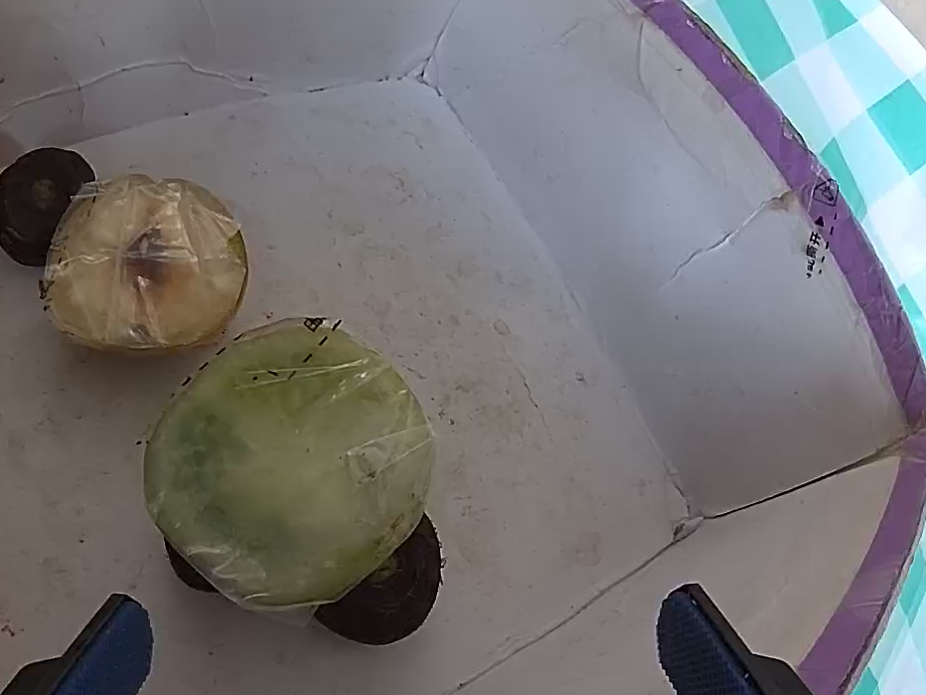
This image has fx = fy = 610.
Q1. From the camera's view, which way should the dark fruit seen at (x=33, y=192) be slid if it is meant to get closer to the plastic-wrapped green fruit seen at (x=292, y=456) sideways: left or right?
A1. Right

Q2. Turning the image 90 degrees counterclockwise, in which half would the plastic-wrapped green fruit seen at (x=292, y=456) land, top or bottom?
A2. Bottom

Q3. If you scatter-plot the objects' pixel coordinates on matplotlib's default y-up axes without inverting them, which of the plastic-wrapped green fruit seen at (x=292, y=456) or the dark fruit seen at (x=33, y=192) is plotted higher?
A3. The plastic-wrapped green fruit

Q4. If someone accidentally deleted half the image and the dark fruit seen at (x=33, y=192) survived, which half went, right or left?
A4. Right

